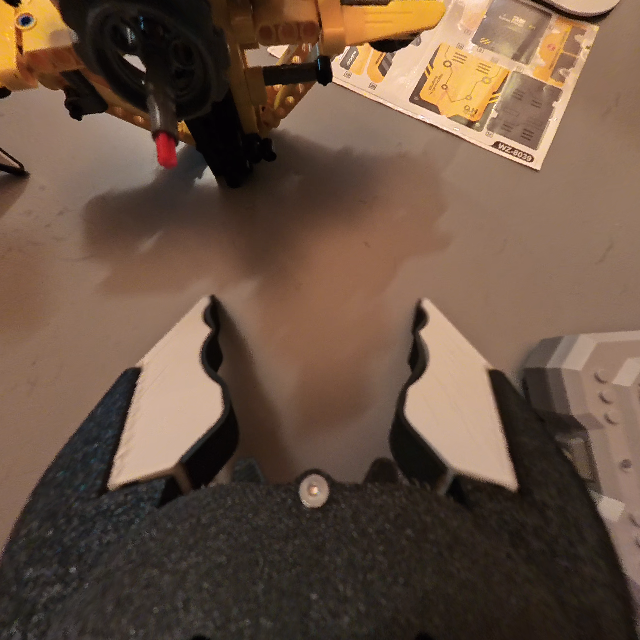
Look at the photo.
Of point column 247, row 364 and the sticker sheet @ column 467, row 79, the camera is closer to point column 247, row 364.
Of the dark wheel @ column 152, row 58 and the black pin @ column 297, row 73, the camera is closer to the dark wheel.
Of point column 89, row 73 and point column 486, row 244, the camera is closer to point column 89, row 73.
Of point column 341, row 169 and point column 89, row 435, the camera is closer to point column 89, row 435.
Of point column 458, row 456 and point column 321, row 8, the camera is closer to point column 458, row 456.
